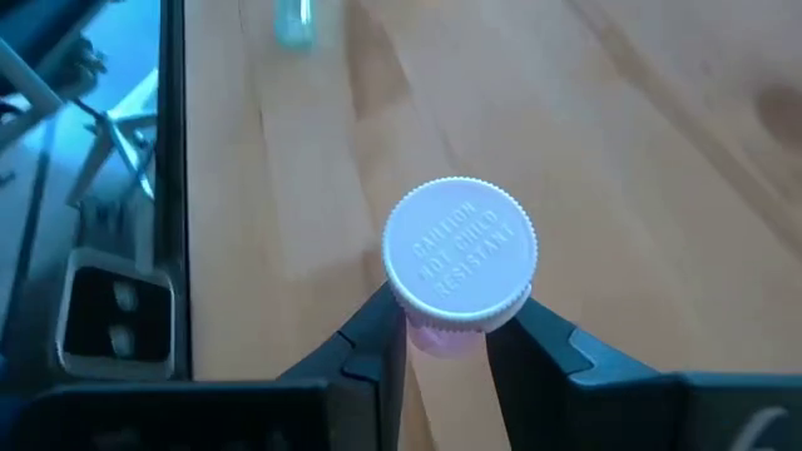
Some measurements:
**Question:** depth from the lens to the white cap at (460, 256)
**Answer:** I'd say 2.6 inches.

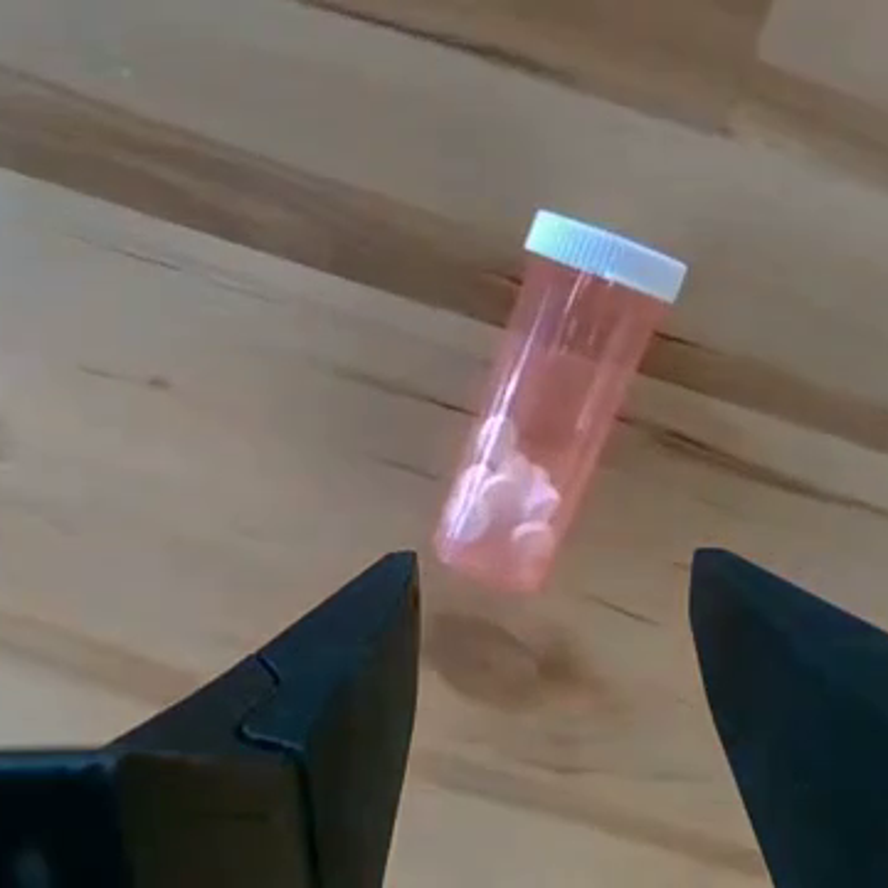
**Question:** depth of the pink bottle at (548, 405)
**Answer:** I'd say 5.7 inches.

